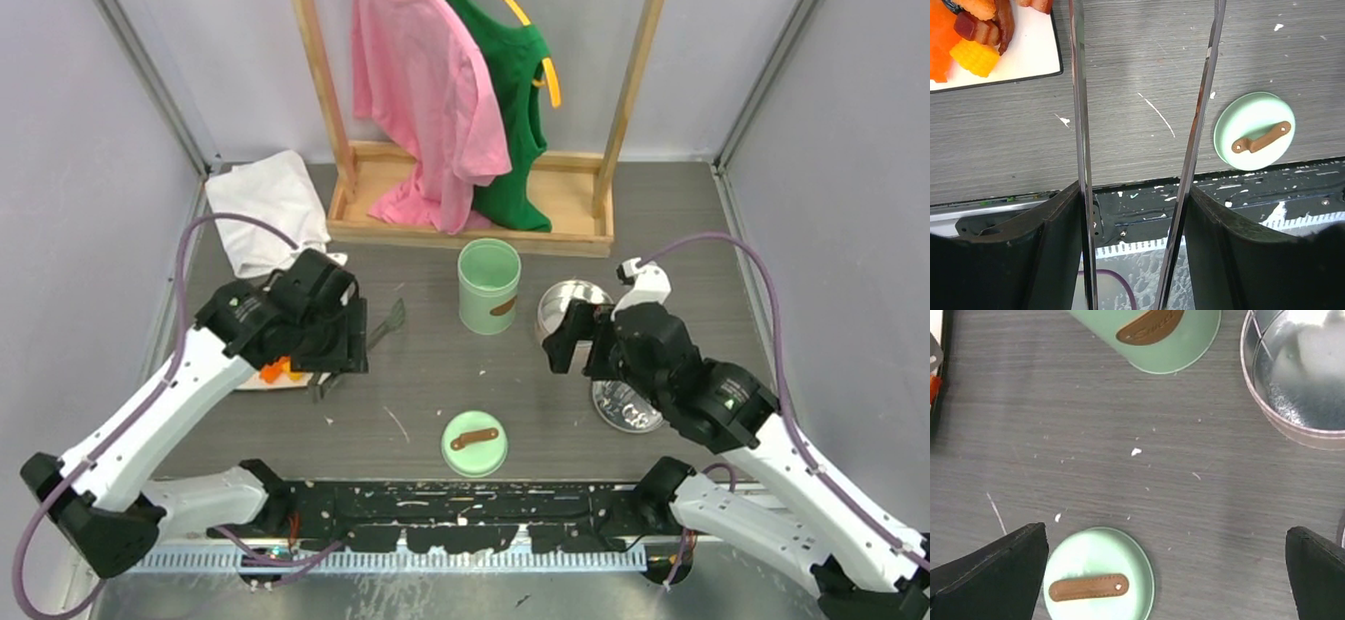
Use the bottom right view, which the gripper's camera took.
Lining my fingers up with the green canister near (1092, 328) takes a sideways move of 56 mm left.
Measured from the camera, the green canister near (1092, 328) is 305 mm away.
